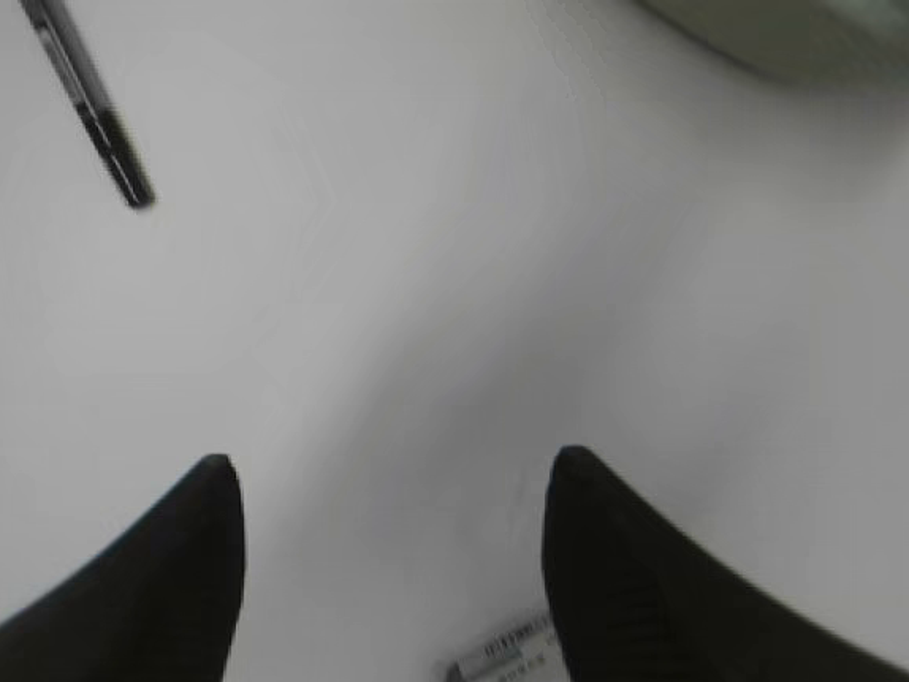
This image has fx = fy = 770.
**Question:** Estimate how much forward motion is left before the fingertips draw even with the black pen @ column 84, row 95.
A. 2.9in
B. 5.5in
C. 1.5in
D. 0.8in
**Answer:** B.

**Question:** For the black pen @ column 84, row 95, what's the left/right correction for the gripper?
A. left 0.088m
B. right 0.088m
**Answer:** A.

